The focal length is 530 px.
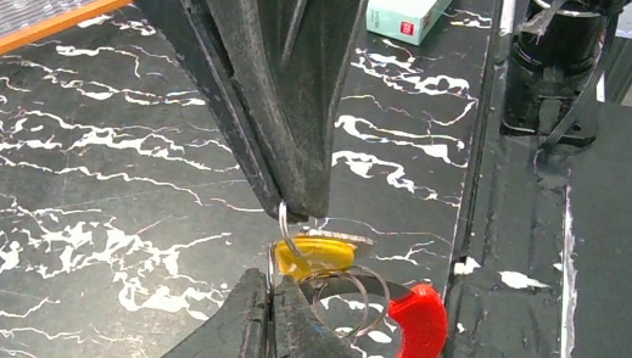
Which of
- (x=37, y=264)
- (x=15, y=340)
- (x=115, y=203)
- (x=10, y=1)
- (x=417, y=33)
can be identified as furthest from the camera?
(x=10, y=1)

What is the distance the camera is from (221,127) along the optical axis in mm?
127

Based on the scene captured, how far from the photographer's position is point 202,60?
0.12 metres

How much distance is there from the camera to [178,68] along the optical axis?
511 mm

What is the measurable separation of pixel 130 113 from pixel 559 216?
36.3cm

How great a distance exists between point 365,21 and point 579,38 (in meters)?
0.19

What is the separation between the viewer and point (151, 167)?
0.43 metres

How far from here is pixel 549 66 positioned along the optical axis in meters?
0.46

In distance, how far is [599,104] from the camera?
0.45 metres

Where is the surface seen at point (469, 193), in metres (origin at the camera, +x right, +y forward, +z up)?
(0.113, 0.399, -0.011)

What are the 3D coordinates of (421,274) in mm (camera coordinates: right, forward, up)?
(71, 358, -65)

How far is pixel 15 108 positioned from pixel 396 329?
407 millimetres

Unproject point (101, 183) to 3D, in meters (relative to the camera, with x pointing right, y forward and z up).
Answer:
(-0.177, 0.424, -0.004)

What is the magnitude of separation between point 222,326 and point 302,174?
1.77 inches

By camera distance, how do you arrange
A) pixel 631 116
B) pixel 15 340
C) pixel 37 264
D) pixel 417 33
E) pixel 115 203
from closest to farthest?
1. pixel 15 340
2. pixel 37 264
3. pixel 115 203
4. pixel 631 116
5. pixel 417 33

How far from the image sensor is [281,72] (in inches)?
4.93

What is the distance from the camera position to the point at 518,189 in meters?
0.40

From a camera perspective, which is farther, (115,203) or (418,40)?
(418,40)

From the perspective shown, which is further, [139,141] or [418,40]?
[418,40]

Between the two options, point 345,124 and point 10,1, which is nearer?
point 345,124

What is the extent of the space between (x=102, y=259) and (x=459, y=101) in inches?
12.44

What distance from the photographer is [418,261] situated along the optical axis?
36.4 centimetres

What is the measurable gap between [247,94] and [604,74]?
44.5 centimetres
